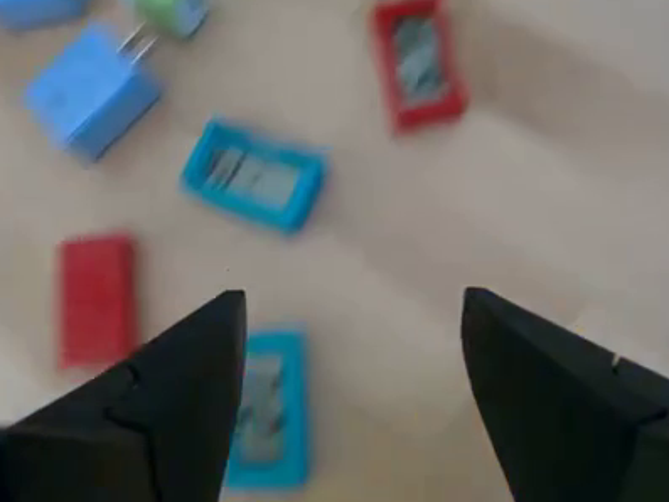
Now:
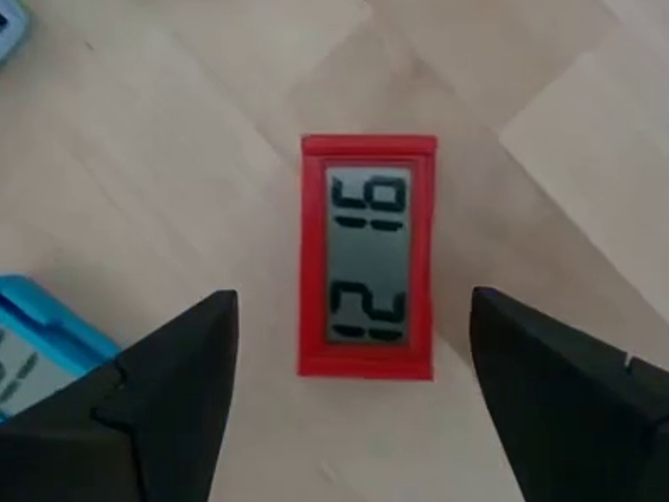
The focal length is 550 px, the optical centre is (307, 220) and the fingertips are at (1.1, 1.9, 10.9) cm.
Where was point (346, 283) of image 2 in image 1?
[408, 72]
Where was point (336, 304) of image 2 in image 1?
[404, 83]
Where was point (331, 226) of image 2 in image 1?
[395, 45]
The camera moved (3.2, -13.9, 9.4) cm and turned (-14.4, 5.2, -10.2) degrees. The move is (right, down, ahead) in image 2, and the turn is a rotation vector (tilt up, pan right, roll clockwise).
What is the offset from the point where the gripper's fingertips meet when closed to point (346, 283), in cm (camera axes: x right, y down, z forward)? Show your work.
Same point in image 1: (408, 72)
Lens distortion: small
With the camera's turn undone = (408, 72) rotated by (14.4, -5.2, 10.2) degrees = (404, -68)
Disparity in y = -68 - 283 = -351 px
Pixels from centre = -68 - 220 = -288 px
Depth = (focal length * move down - pixels from centre * move ahead) / disparity = (550 * (-13.9) - (-288) * 9.4) / (-351) = (-7645 - (-2707.2)) / (-351) = -4937.8 / (-351) = 14.1 cm
Right of the camera = (x - centre x) * depth / focal length = (346 - 307) * 14.1 / 550 = 1.0 cm
Down from the camera = (y - centre y) * depth / focal length = (283 - 220) * 14.1 / 550 = 1.6 cm
From the fingertips = (right, down, depth) - fingertips = (1.0, 1.6, 14.1) - (1.1, 1.9, 10.9) = (-0.1, -0.3, 3.2) cm
If I closed now, would that point be between the fingertips? no
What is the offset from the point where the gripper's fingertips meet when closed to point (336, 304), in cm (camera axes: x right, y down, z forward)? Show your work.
Same point in image 1: (404, 83)
Lens distortion: small
With the camera's turn undone = (404, 83) rotated by (14.4, -5.2, 10.2) degrees = (398, -56)
Disparity in y = -56 - 304 = -360 px
Pixels from centre = -56 - 220 = -276 px
Depth = (focal length * move down - pixels from centre * move ahead) / disparity = (550 * (-13.9) - (-276) * 9.4) / (-360) = (-7645 - (-2594.4)) / (-360) = -5050.6 / (-360) = 14.0 cm
Right of the camera = (x - centre x) * depth / focal length = (336 - 307) * 14.0 / 550 = 0.7 cm
Down from the camera = (y - centre y) * depth / focal length = (304 - 220) * 14.0 / 550 = 2.1 cm
From the fingertips = (right, down, depth) - fingertips = (0.7, 2.1, 14.0) - (1.1, 1.9, 10.9) = (-0.4, 0.2, 3.1) cm
If I closed now, would that point be between the fingertips? no
